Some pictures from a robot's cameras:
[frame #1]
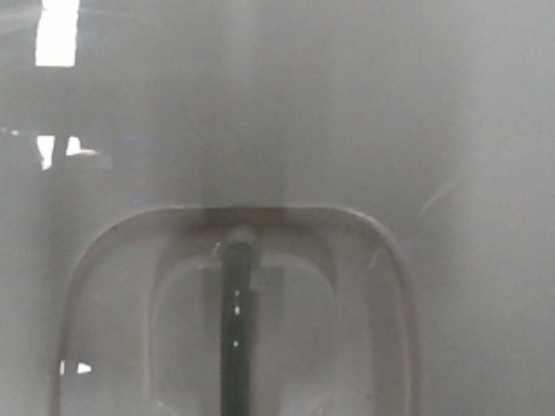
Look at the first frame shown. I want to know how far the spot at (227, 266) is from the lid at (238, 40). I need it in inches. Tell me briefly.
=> Estimated: 2.3 inches.
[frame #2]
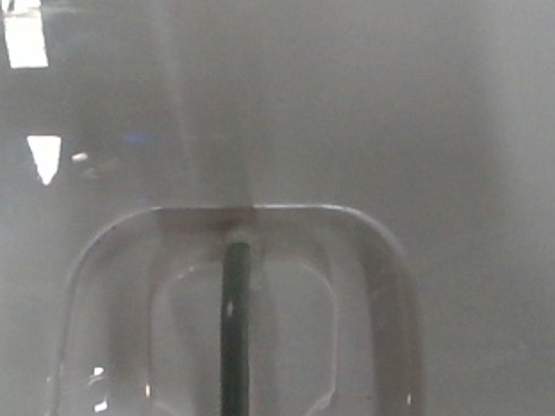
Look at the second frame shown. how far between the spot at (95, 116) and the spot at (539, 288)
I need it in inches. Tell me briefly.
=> It's about 5.3 inches.
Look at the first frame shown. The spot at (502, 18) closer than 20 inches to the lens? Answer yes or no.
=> Yes
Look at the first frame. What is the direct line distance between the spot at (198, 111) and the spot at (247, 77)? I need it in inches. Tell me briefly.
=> Close to 0.6 inches.
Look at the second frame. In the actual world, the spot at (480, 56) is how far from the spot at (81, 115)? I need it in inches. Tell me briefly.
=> About 4.2 inches.
